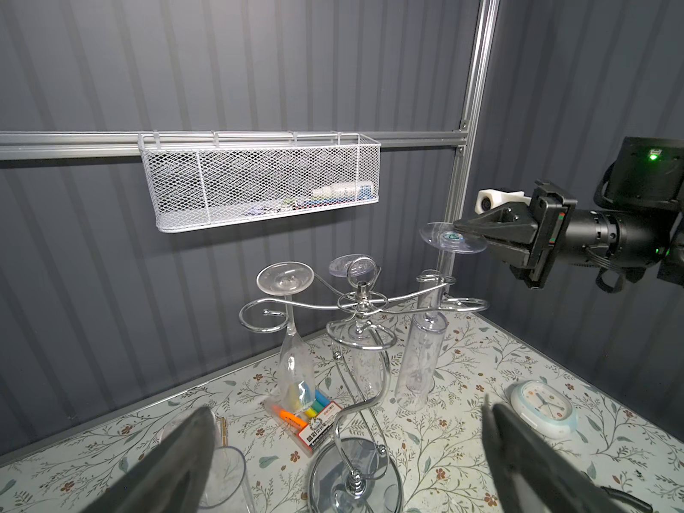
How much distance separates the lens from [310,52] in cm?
54.4

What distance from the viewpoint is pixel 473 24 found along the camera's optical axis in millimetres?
714

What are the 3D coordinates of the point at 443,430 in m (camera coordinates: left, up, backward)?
(-0.190, -0.304, -0.531)

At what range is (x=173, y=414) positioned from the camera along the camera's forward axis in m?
0.563

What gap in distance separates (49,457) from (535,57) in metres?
1.202

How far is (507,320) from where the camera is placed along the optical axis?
2.745ft

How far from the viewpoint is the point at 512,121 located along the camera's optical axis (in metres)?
0.714

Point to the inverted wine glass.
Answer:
(423, 351)

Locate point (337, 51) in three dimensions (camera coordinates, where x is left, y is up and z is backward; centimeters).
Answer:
(0.7, 37.8, -57.0)

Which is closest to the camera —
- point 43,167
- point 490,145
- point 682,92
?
point 43,167

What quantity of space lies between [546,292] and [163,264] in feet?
2.888

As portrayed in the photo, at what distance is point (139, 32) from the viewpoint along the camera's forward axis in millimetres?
422

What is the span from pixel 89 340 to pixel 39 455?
18.7 centimetres

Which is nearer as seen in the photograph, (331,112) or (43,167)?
(43,167)

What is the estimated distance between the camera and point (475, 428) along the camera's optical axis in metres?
0.534

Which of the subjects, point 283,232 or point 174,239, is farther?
point 283,232

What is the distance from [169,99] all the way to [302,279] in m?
0.360

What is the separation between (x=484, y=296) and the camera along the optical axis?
2.909ft
